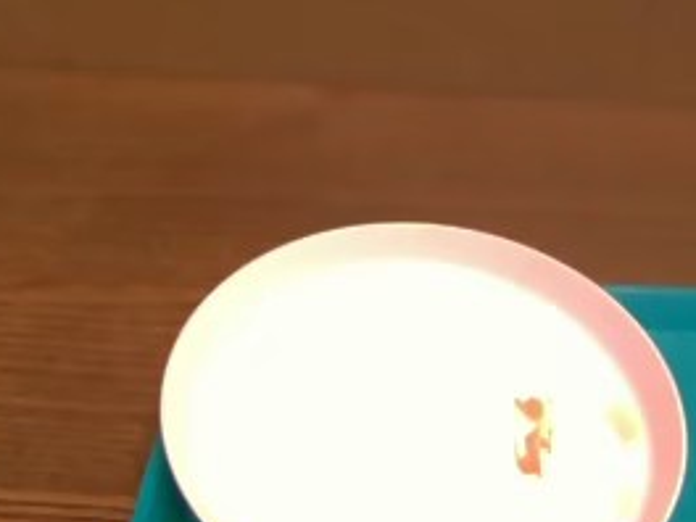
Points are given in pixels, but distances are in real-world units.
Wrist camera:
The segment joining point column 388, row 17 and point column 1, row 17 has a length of 27.4 cm.
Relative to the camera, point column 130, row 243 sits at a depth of 43.8 cm.
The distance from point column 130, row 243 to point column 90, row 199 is 5.3 cm.
